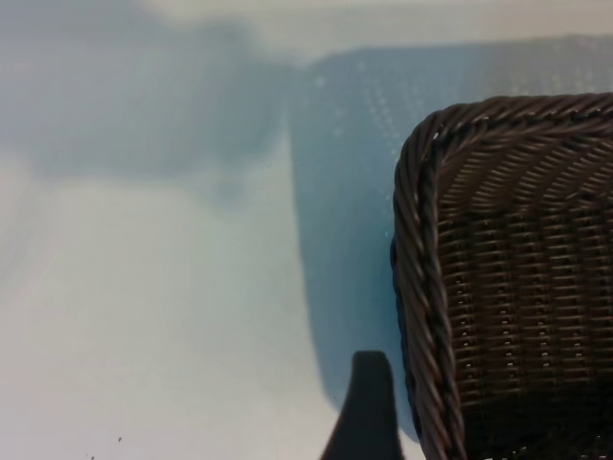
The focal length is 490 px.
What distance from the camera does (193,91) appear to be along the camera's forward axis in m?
0.326

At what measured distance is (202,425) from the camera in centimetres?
30.1

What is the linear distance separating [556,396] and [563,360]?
2.4 cm

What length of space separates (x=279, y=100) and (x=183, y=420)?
0.213 metres

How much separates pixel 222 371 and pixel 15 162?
17.6 centimetres

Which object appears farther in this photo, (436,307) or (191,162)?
(191,162)

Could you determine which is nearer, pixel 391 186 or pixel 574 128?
pixel 574 128

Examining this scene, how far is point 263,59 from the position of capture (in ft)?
1.116

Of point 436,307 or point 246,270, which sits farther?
point 246,270

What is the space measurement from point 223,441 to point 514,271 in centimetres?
22.2

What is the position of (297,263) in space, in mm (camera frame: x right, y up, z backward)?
(-10, -30, -328)

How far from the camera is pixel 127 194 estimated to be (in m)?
0.309

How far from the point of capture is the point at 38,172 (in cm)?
29.9

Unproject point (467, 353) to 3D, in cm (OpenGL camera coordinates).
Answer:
(10.3, -9.1, -33.1)

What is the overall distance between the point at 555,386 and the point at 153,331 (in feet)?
0.878

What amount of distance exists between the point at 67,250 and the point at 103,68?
0.116m

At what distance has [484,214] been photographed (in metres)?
0.346

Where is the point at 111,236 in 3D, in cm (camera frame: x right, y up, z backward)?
(-12.3, -1.2, -30.4)

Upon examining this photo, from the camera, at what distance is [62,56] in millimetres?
311

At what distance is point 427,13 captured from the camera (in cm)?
37.5

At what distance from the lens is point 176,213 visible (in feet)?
1.031
